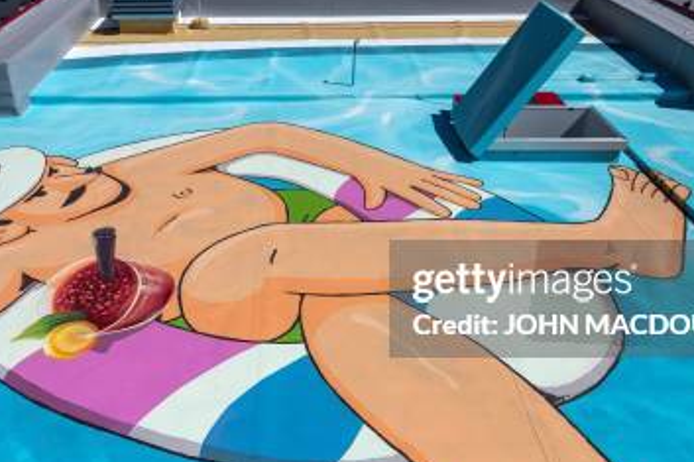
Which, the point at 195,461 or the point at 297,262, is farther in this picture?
the point at 297,262

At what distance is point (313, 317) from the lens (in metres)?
11.3

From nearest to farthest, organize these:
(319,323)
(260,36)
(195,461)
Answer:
(195,461), (319,323), (260,36)

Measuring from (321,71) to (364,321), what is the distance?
38.8 feet

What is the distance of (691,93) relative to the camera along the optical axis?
20.1 meters

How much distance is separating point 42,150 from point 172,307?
7637mm

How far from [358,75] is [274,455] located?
14.4 m

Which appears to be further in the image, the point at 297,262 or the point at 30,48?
the point at 30,48

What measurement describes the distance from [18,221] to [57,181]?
67.8 inches

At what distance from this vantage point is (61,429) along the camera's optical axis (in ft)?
29.9

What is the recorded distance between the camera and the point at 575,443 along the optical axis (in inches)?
385

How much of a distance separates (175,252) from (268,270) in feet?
6.96

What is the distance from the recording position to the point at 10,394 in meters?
9.52

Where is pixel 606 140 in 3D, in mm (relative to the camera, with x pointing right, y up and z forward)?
(6886, 2484, 16587)

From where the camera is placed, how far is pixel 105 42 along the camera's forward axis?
72.3 feet

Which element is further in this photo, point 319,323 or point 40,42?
point 40,42

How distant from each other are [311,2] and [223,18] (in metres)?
3.94

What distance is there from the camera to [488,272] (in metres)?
12.6

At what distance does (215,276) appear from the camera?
11929 mm

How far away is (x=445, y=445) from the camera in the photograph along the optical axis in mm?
9486

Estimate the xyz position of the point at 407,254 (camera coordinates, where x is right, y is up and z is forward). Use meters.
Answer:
(1.24, -0.47, 12.85)

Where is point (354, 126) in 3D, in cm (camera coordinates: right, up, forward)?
(20, 311, 1748)

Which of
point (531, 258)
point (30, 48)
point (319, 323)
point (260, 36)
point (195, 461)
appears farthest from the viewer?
point (260, 36)
